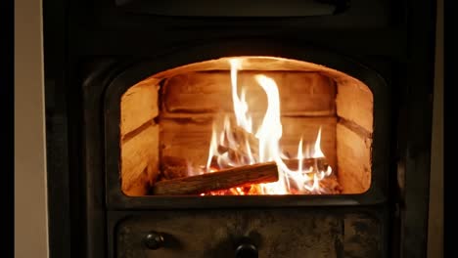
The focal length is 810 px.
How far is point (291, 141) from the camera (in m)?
1.84
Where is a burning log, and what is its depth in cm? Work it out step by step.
Position in the image: (218, 180)
Opposite edges: (152, 191), (277, 170)
Apparent span = √((277 - 152)² + (191 - 170)²) = 127 px
Real span ≈ 25.0 cm
Depth = focal length × real span / apparent span = 810 × 25.0 / 127 = 159.4 cm
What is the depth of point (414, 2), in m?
1.49
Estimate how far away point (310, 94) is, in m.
1.82
